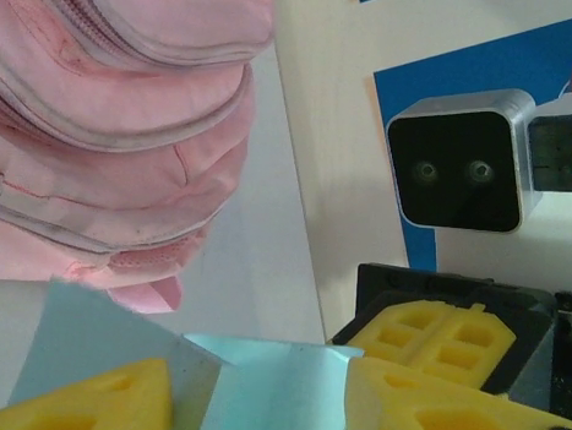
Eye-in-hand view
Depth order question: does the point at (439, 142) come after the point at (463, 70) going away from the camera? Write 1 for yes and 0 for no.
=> 0
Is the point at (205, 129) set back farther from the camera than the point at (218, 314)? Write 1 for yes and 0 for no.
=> 0
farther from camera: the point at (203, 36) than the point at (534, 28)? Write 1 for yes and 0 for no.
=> 0
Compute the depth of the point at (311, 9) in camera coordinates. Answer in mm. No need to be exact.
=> 750 millimetres
